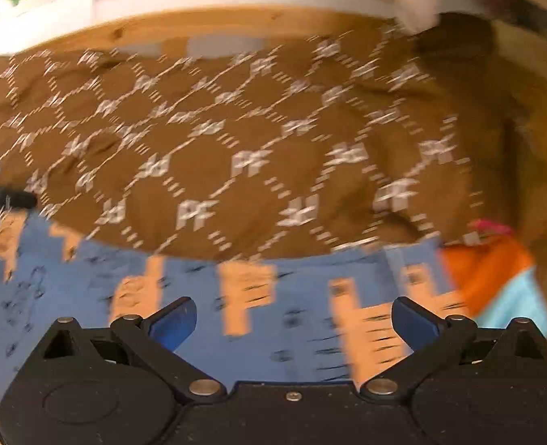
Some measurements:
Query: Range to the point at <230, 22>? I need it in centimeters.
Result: 42.2 cm
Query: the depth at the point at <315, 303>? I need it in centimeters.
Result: 20.5 cm
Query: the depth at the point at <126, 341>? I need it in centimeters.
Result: 7.3 cm
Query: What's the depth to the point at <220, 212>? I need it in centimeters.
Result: 27.3 cm
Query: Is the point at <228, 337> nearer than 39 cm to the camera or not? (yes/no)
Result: yes
